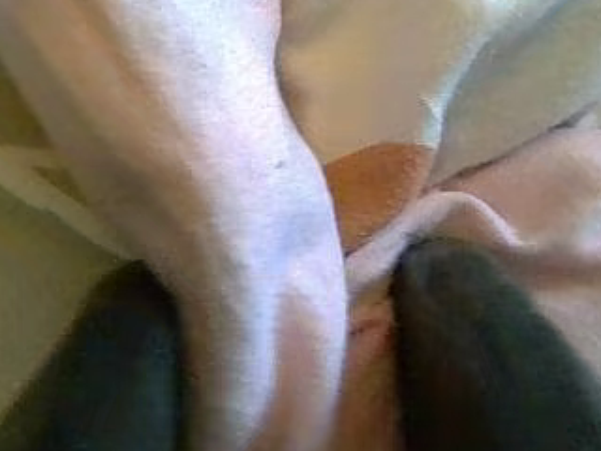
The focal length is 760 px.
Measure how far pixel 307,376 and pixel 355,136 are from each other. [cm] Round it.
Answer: 3 centimeters
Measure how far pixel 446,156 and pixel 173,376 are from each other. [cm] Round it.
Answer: 4 centimeters
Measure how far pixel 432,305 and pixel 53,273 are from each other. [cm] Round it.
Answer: 4 centimeters
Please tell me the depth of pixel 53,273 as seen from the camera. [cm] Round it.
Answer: 9 centimeters
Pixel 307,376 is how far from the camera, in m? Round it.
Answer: 0.08 meters
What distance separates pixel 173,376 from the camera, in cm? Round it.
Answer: 8 centimeters
